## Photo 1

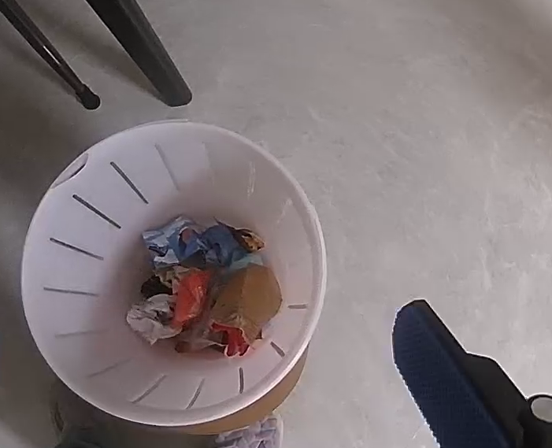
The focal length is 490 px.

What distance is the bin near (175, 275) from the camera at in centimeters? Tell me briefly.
56.8 cm or so.
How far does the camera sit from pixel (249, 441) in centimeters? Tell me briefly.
Pixel (249, 441) sits about 79.4 cm away.
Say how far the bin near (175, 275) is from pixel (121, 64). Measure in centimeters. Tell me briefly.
Close to 64.3 cm.
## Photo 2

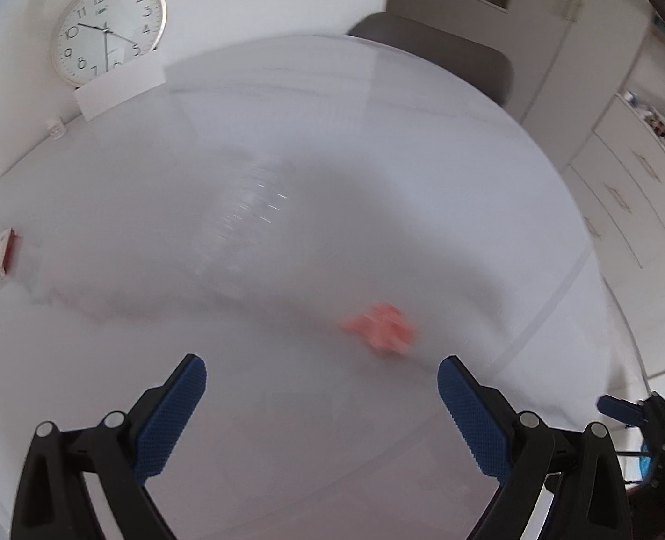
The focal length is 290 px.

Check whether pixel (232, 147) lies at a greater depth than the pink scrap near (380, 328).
yes
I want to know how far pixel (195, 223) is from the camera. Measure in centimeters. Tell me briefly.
Roughly 27.7 cm from the viewpoint.
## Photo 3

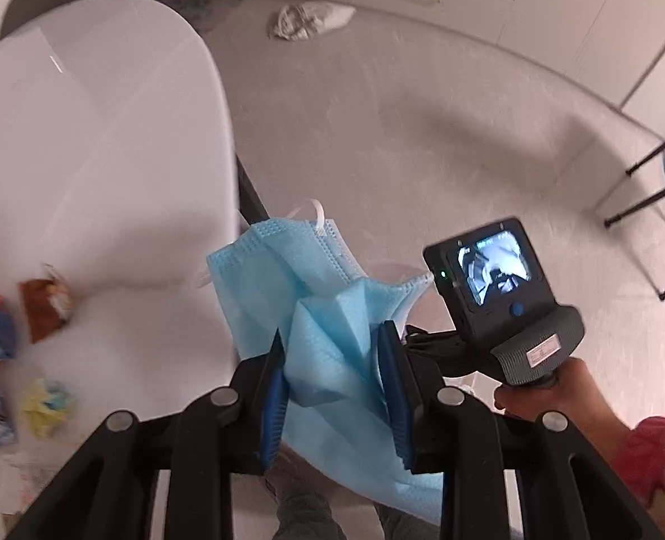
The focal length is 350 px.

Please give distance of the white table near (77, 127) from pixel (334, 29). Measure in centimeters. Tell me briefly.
Roughly 151.4 cm in a straight line.
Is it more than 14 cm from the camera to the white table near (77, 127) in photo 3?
yes
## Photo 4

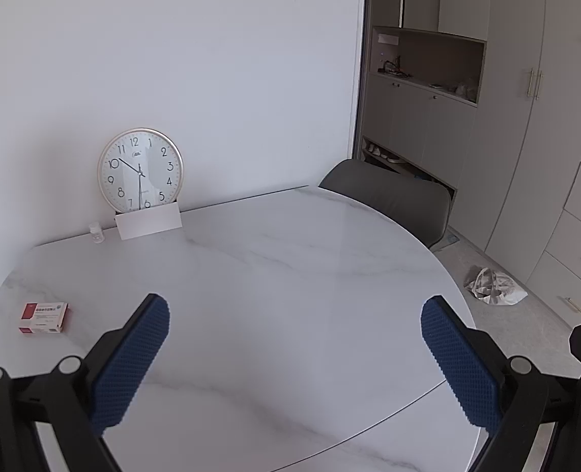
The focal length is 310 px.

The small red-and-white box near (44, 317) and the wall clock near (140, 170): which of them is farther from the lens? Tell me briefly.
The wall clock is further away.
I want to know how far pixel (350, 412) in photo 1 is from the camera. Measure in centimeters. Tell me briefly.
84.7 cm.
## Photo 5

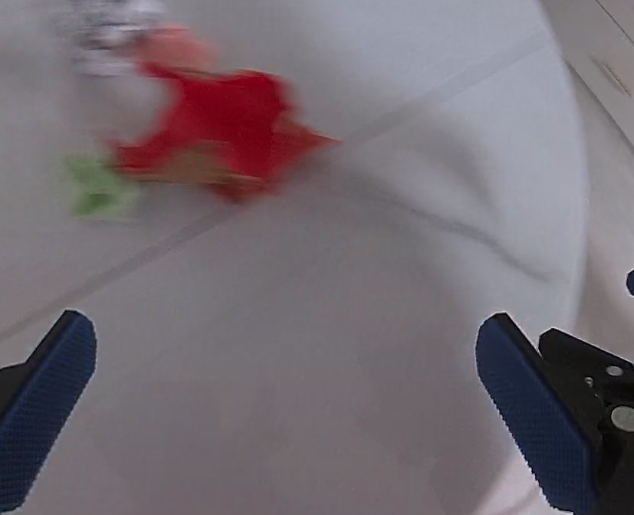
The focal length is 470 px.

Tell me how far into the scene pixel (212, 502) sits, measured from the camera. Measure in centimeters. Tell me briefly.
Depth: 21.5 cm.
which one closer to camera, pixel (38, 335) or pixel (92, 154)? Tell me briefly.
Pixel (38, 335) is nearer.
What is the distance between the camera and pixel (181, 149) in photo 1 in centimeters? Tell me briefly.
It's about 43.2 cm away.
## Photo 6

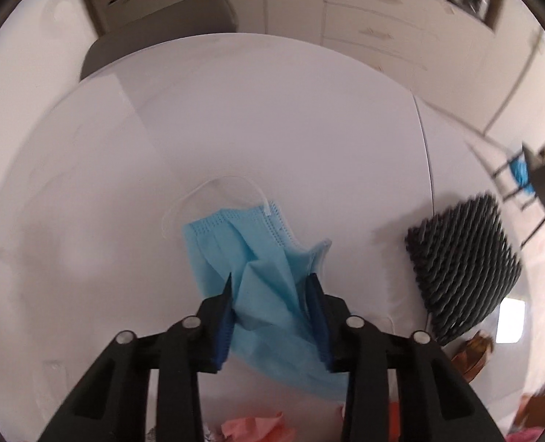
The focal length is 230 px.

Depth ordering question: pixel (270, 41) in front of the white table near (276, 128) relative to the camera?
no
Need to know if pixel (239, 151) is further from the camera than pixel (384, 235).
yes
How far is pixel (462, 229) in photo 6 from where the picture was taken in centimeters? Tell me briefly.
About 15.5 cm.
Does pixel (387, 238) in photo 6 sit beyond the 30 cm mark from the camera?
no
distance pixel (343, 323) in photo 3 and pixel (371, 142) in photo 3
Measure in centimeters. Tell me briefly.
Around 116.1 cm, point to point.
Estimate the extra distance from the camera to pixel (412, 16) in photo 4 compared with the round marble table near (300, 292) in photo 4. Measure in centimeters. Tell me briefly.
Estimated 115.4 cm.
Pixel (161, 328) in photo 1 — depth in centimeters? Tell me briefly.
I'd say 55.7 cm.
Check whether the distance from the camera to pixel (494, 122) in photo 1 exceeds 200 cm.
no
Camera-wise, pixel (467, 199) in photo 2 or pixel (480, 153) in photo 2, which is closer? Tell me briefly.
Should be pixel (467, 199) in photo 2.
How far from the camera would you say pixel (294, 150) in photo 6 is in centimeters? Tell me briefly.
The depth is 19.4 cm.
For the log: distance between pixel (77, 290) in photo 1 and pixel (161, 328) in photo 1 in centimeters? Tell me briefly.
13.4 cm or so.
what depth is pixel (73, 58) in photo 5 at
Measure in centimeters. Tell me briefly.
Roughly 26.6 cm from the viewpoint.
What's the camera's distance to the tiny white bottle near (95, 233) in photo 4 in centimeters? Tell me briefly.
It's 81.5 cm away.
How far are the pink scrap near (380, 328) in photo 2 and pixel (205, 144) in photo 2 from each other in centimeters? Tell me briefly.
I'd say 32.3 cm.
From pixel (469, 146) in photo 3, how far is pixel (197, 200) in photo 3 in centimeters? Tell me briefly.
I get 117.2 cm.
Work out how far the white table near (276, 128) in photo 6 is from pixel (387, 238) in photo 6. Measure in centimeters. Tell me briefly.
roughly 14.1 cm
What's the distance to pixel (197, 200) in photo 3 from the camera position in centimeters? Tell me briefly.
Estimated at 25.2 cm.
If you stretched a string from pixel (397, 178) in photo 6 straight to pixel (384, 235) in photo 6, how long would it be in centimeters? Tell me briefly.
I get 6.0 cm.
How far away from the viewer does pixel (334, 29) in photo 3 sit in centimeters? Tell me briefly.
It's roughly 138.3 cm from the lens.
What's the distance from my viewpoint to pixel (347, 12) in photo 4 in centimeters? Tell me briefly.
The depth is 84.0 cm.
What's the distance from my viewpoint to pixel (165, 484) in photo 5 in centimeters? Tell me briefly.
21.1 cm or so.
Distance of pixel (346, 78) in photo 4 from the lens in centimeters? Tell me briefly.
98.5 cm from the camera.
